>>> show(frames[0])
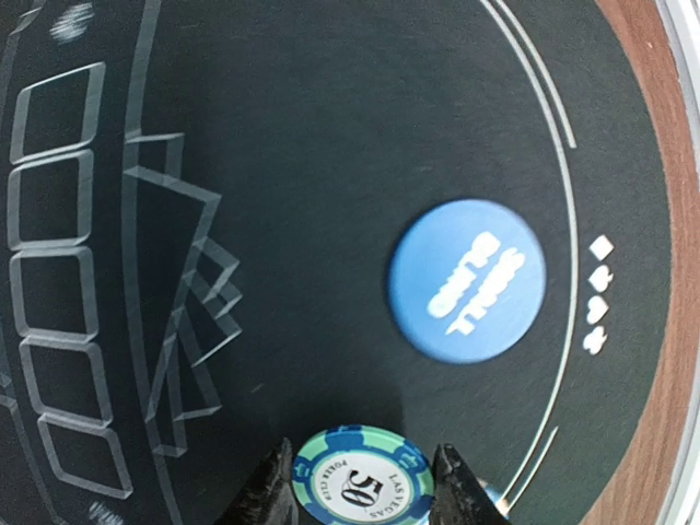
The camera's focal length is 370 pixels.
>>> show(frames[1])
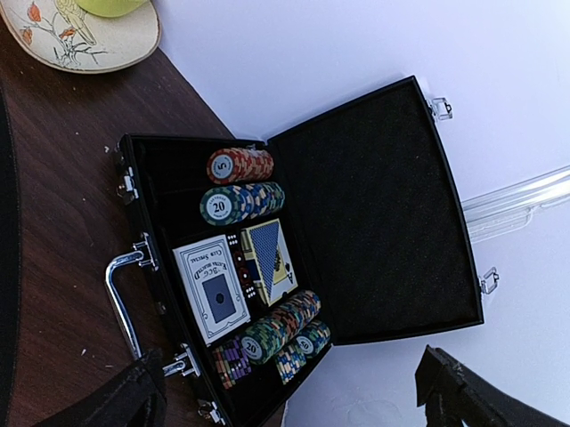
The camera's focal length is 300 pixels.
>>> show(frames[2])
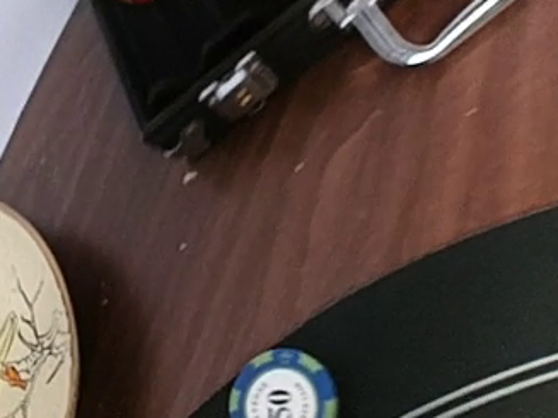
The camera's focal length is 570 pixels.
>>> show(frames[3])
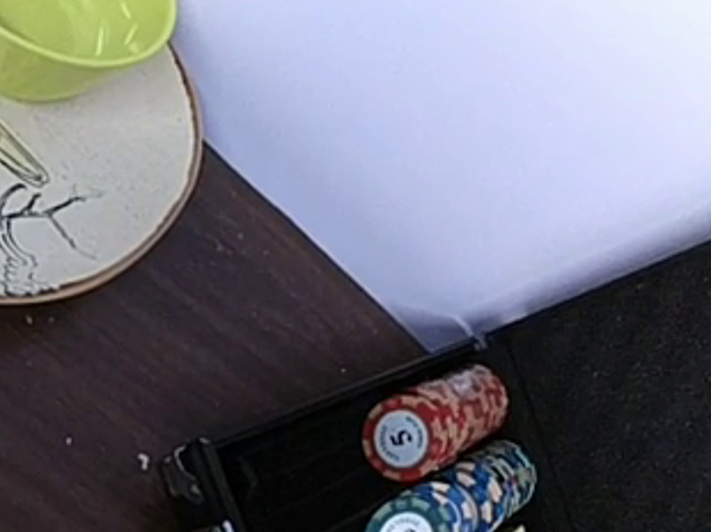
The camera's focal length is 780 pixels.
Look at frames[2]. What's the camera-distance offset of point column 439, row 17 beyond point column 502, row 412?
about 5.9 cm

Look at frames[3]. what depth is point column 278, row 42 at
about 34.7 cm

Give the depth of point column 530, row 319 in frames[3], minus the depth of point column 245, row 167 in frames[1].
8.2 cm

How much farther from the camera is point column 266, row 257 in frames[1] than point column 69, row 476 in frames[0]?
22.3 cm

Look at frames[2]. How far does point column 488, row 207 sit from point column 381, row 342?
about 5.8 cm

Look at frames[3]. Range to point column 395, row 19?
about 33.0 cm

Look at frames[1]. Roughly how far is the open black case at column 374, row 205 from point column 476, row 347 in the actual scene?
about 22.3 cm

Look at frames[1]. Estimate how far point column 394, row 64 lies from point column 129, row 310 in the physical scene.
about 36.1 cm

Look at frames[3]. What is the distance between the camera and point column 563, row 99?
about 33.7 cm

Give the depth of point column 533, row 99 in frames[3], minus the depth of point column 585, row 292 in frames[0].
23.2 cm

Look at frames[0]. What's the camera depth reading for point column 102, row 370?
about 11.0 cm

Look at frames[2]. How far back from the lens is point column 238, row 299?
about 22.1 cm

